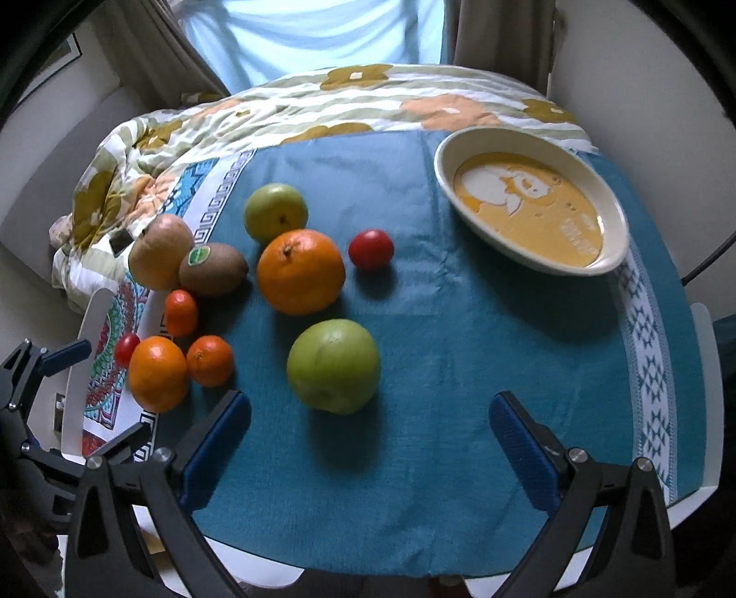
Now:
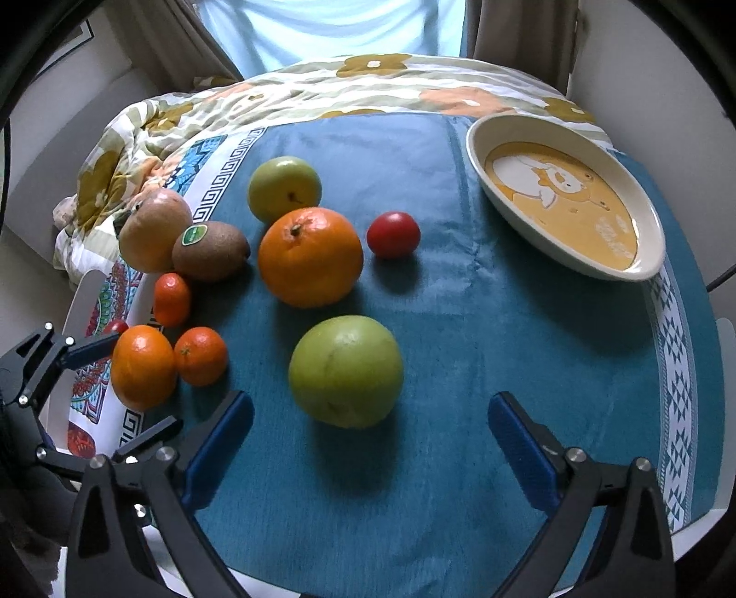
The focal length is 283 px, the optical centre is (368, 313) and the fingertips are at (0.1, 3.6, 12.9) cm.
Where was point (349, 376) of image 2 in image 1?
[335, 368]
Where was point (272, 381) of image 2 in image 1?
[273, 380]
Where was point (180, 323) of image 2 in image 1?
[190, 333]
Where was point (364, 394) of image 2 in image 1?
[348, 383]
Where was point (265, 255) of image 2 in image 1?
[262, 272]
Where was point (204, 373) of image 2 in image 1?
[215, 376]
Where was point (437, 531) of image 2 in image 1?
[419, 502]
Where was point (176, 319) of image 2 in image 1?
[187, 330]
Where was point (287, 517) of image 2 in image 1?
[290, 497]
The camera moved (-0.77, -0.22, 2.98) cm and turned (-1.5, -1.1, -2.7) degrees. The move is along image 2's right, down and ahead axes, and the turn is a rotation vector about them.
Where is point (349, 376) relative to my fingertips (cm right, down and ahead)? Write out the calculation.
Same point in image 1: (335, 368)
Lens distortion: small
Corrected for the turn = (335, 368) rotated by (1.5, 1.1, 2.7) degrees = (338, 359)
Disparity in y = 359 - 376 = -17 px
Pixels from centre = 359 - 313 = 46 px
Depth = (focal length * move down - pixels from centre * move ahead) / disparity = (283 * (-0.22) - 46 * 2.98) / (-17) = (-62.26 - 137.08) / (-17) = -199.34 / (-17) = 11.7 cm
Right of the camera = (x - centre x) * depth / focal length = (349 - 368) * 11.7 / 283 = -0.8 cm
Down from the camera = (y - centre y) * depth / focal length = (376 - 313) * 11.7 / 283 = 2.6 cm
From the fingertips = (right, down, depth) - fingertips = (-0.8, 2.6, 11.7) - (0.1, 3.6, 12.9) = (-0.9, -1.0, -1.2) cm
Would the fingertips close on that exact spot? maybe
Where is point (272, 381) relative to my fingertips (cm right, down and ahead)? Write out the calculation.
Same point in image 1: (273, 380)
Lens distortion: small
Corrected for the turn = (273, 380) rotated by (1.5, 1.1, 2.7) degrees = (277, 367)
Disparity in y = 367 - 381 = -14 px
Pixels from centre = 367 - 313 = 54 px
Depth = (focal length * move down - pixels from centre * move ahead) / disparity = (283 * (-0.22) - 54 * 2.98) / (-14) = (-62.26 - 160.92) / (-14) = -223.18 / (-14) = 15.9 cm
Right of the camera: about -5.7 cm
Down from the camera: about 4.0 cm
From the fingertips = (right, down, depth) - fingertips = (-5.7, 4.0, 15.9) - (0.1, 3.6, 12.9) = (-5.8, 0.4, 3.0) cm
Would the fingertips close on that exact spot? no
